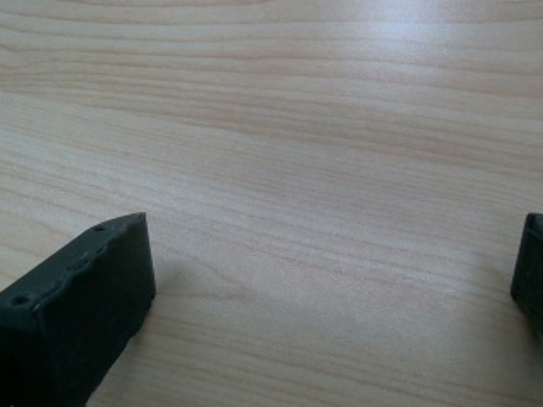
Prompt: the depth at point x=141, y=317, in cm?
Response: 9.1 cm.

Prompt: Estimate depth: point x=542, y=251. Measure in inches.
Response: 2.8 in.

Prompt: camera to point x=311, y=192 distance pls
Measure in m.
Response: 0.111 m.

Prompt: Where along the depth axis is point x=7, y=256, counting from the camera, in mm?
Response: 109 mm.

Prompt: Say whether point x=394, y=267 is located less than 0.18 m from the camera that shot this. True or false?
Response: True.

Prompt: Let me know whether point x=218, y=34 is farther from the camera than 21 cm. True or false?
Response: False.

